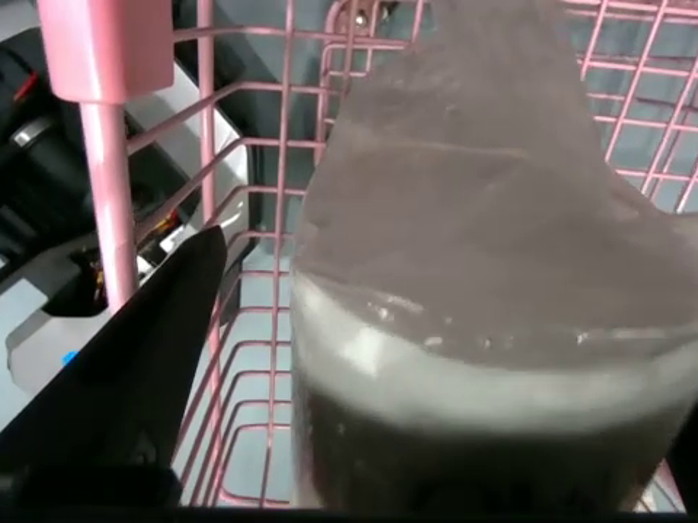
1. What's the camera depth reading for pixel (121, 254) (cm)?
11.8
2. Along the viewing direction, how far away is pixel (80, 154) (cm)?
62.7
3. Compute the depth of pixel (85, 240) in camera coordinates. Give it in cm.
66.2
